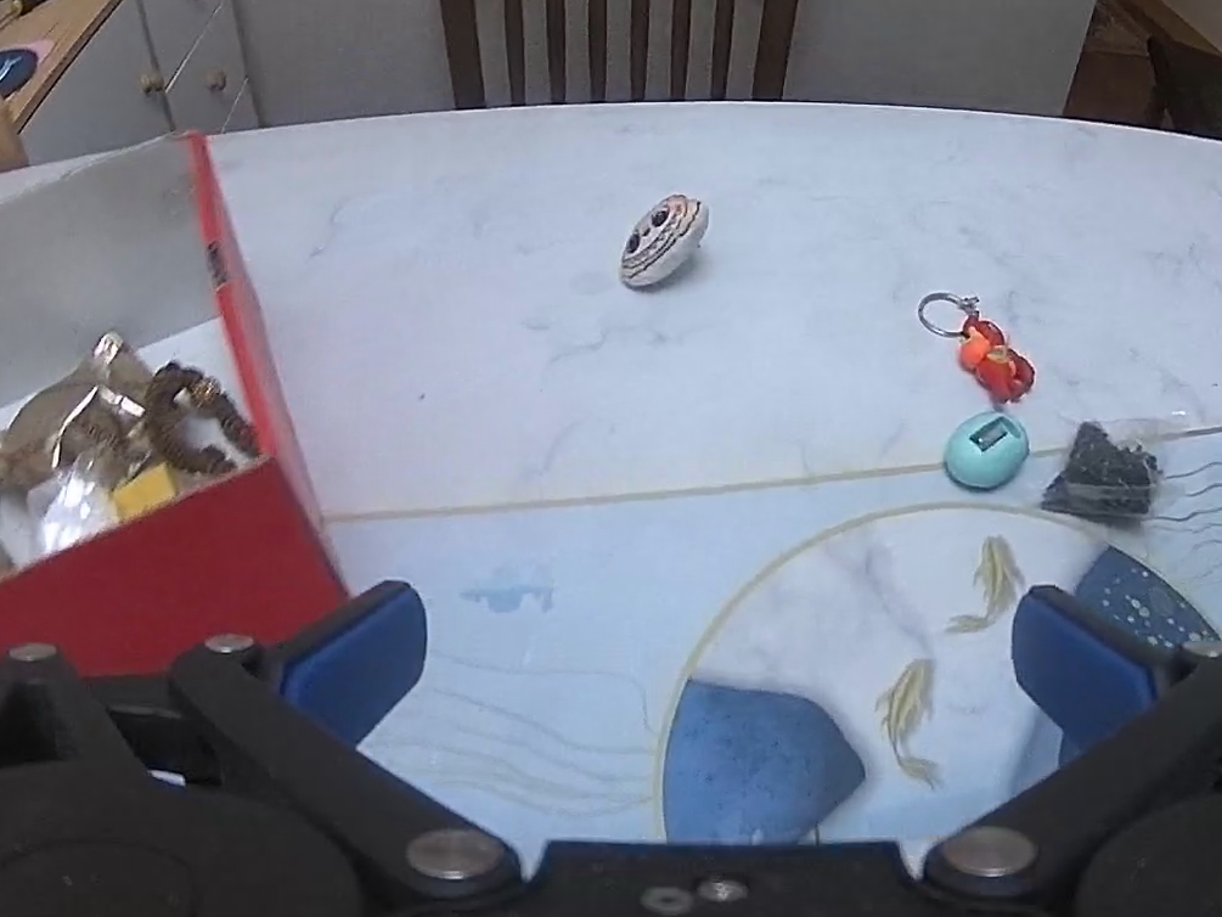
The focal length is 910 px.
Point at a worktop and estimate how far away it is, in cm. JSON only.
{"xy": [527, 234], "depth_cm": 48.7}
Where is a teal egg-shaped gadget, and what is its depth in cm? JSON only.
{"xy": [985, 449], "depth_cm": 38.5}
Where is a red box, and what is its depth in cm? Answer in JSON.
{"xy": [138, 586], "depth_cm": 23.5}
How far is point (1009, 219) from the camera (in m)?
0.54
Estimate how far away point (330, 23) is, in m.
1.11
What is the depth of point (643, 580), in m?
0.35
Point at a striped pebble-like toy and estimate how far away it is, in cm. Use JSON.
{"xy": [666, 242], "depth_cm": 44.2}
